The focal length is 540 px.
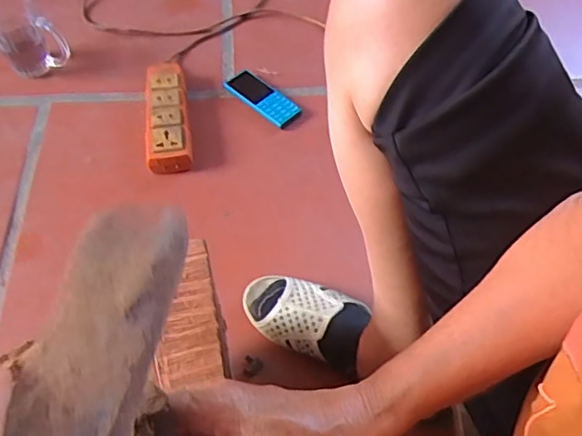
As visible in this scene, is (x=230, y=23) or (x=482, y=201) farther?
(x=230, y=23)

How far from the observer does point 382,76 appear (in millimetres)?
326

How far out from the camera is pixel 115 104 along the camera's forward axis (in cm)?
84.9

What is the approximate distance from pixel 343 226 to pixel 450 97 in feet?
1.316

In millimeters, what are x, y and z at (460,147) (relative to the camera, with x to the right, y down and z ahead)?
(101, -42, 321)

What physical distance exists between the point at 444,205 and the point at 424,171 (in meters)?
0.026

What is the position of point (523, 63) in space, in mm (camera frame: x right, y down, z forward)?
(136, -91, 315)

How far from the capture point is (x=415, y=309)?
47.9 cm

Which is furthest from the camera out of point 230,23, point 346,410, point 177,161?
point 230,23

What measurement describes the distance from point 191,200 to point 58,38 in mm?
353

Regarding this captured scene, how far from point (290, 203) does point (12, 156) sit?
427mm

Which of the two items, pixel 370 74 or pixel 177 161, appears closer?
pixel 370 74

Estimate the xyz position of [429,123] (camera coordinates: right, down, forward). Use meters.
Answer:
(0.082, -0.056, 0.318)

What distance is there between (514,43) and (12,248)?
0.641 metres

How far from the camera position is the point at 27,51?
0.845 metres

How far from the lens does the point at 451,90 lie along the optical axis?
31.3cm

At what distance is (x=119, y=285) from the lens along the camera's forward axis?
0.245 meters

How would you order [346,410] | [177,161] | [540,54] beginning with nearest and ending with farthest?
[346,410]
[540,54]
[177,161]

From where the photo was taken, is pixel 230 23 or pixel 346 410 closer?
pixel 346 410

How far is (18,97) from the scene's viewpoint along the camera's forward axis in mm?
851

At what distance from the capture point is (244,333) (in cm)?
62.8

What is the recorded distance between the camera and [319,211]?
0.720m

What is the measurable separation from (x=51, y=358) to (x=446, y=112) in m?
0.240
